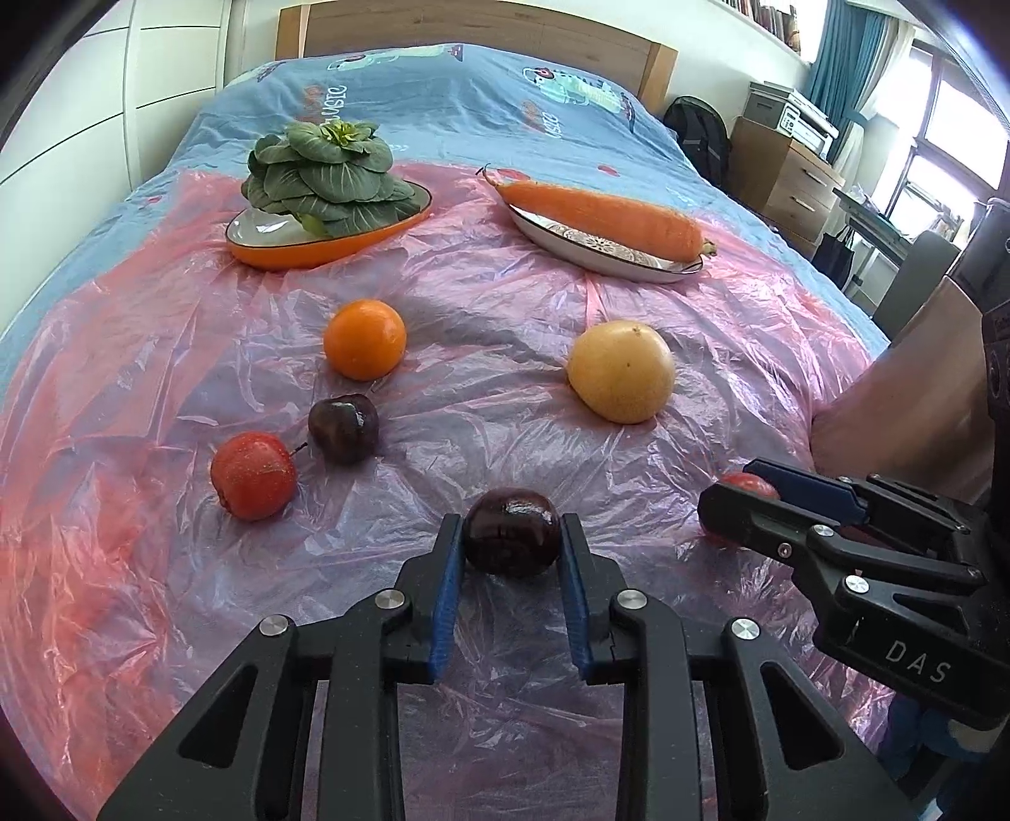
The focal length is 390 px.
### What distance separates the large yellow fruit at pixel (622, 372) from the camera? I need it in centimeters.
Approximately 16.3cm.

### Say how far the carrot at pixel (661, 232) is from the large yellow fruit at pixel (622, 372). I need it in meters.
About 0.203m, straight-line.

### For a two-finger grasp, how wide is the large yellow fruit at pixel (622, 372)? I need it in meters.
0.050m, roughly.

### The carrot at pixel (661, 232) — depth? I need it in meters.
0.283m.

